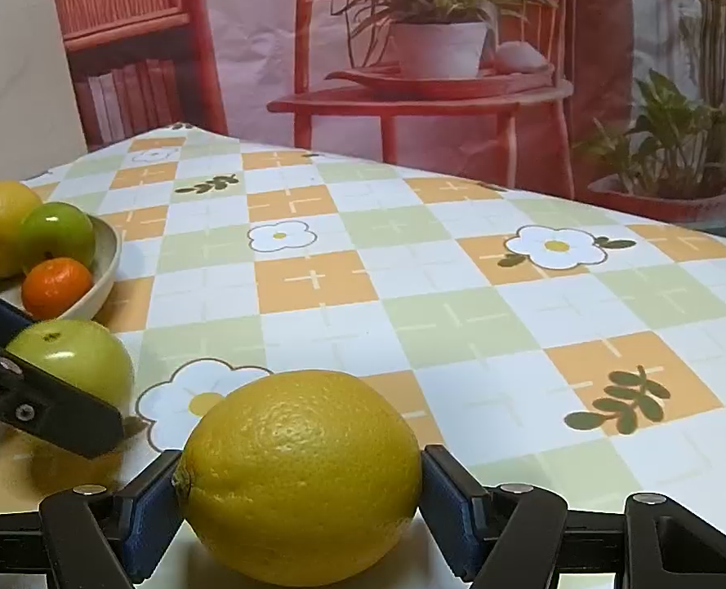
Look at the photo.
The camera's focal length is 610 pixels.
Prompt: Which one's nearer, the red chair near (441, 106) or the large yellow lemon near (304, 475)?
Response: the large yellow lemon

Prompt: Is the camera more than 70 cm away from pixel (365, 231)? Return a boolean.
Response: false

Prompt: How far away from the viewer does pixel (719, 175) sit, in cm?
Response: 97.5 cm

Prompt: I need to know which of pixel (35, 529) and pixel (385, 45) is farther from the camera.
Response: pixel (385, 45)

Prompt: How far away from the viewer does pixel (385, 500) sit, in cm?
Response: 11.7 cm

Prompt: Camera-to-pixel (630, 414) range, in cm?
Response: 20.4 cm

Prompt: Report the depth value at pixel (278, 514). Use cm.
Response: 11.0 cm

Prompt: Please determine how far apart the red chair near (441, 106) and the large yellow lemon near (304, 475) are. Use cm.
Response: 82.4 cm

